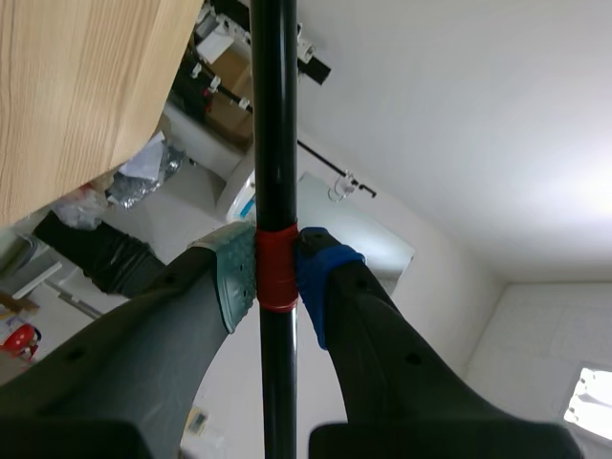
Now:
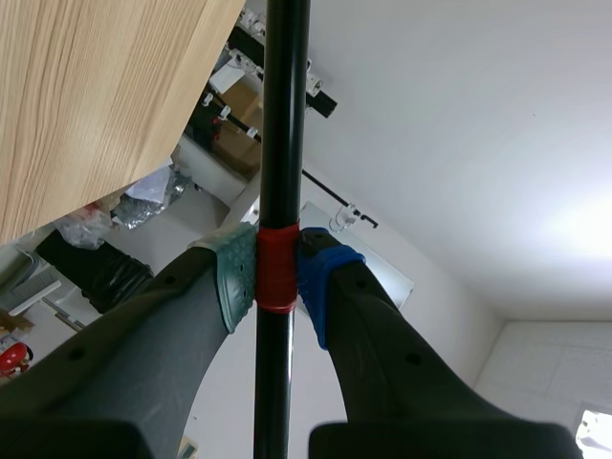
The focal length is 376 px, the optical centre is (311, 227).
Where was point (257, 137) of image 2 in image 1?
[249, 108]
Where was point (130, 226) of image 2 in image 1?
[126, 204]
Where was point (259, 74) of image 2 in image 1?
[248, 40]
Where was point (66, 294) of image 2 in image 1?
[68, 274]
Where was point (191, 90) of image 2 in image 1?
[166, 64]
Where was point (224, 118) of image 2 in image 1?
[214, 89]
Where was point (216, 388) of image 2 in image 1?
[223, 360]
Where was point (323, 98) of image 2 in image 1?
[316, 64]
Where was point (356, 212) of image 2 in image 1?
[354, 182]
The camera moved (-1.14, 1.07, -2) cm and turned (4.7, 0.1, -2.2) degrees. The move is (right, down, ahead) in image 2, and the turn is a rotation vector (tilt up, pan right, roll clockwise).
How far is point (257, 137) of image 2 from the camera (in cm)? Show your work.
Same point in image 1: (249, 108)
Lens distortion: small
Corrected for the turn = (249, 108) rotated by (-4.7, -0.1, 2.2) degrees = (254, 139)
Shift in x = 254 - 257 = -3 px, too small to triangulate
Depth by eye ≈ 173.7 cm
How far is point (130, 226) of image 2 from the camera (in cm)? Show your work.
Same point in image 1: (126, 204)
Lens distortion: small
Corrected for the turn = (126, 204) rotated by (-4.7, -0.1, 2.2) degrees = (126, 228)
Shift in x = 126 - 130 = -4 px, too small to triangulate
Depth by eye ≈ 191.6 cm
